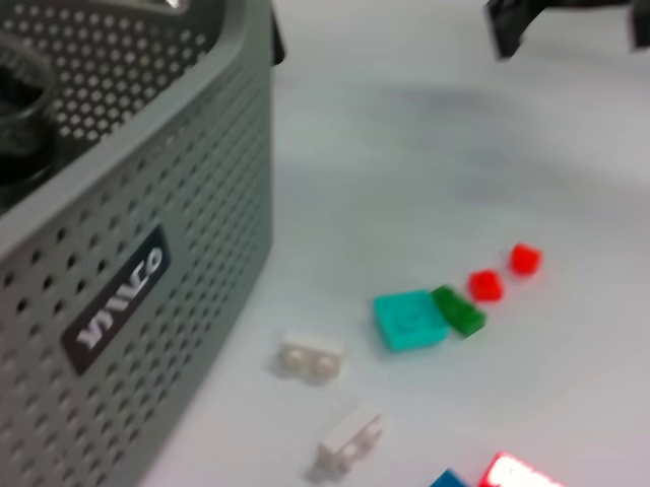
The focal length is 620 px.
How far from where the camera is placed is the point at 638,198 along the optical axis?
1.450ft

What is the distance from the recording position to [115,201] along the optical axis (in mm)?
197

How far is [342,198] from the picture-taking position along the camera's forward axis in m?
0.436

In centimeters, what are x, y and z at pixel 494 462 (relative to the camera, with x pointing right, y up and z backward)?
(7.5, -9.2, -26.5)

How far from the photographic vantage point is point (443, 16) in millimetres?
701

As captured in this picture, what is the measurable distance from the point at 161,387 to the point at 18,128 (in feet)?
0.427

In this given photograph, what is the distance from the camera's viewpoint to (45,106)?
28.7 centimetres

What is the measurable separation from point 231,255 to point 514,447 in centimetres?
16.0

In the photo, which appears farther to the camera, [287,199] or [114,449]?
[287,199]

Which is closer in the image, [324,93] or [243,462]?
[243,462]

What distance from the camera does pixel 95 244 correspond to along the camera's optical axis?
7.58 inches

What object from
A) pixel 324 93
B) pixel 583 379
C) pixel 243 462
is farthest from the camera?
pixel 324 93

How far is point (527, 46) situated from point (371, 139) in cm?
25.8

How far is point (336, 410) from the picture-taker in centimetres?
30.1

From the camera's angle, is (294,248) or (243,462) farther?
(294,248)

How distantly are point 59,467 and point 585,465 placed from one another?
0.220 meters

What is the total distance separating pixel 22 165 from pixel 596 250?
13.14 inches

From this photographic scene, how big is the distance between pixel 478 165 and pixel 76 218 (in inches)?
13.84

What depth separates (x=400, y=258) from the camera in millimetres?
389

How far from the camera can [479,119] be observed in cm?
52.5

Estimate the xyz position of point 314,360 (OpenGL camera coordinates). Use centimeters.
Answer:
(-0.2, -5.8, -31.5)

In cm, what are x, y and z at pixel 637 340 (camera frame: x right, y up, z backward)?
(17.3, -5.1, -34.0)

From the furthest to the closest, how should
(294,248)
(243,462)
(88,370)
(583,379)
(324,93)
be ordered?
(324,93) > (294,248) > (583,379) > (243,462) > (88,370)
